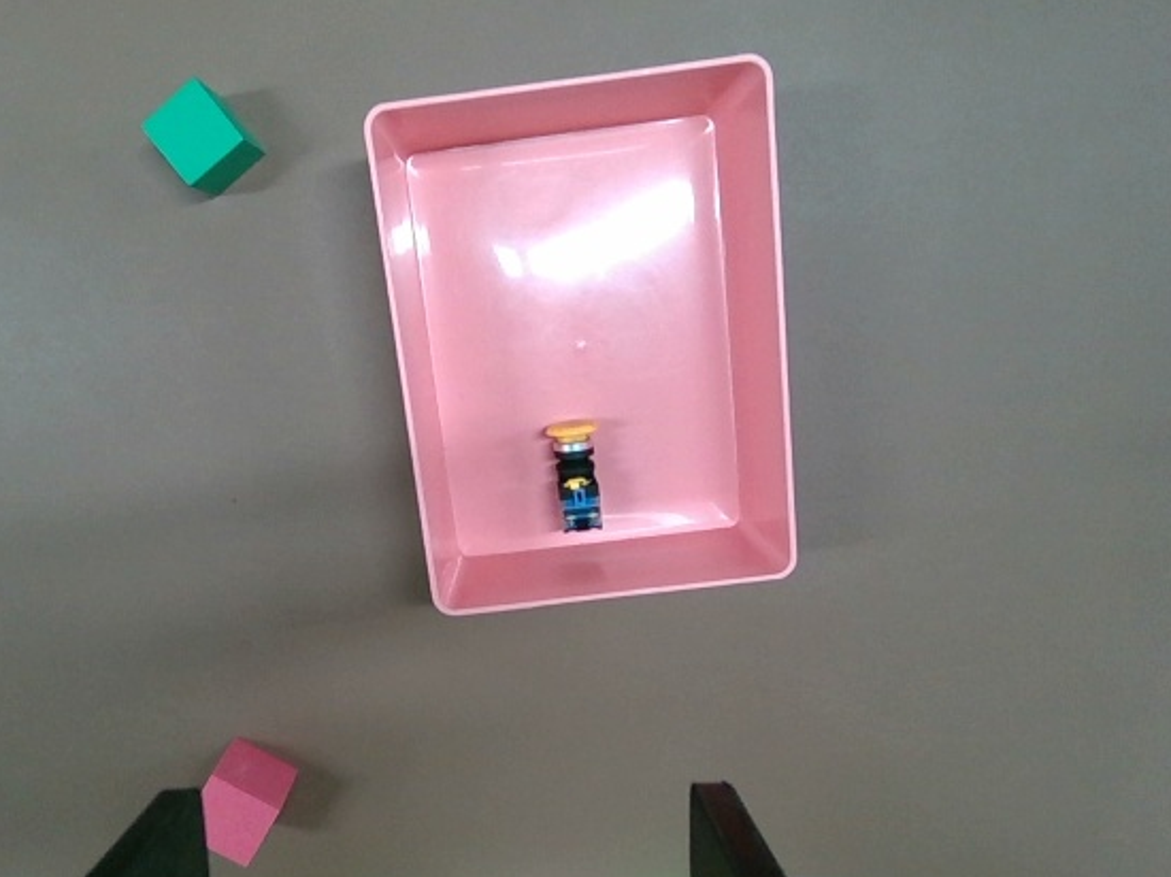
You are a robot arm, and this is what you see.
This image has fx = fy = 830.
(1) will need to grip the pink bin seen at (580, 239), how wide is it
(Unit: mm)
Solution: 246 mm
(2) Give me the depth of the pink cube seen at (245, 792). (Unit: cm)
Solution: 63.1 cm
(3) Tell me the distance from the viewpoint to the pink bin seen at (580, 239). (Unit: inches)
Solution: 23.1 in
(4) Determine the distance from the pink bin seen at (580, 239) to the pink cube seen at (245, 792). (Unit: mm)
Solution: 485 mm
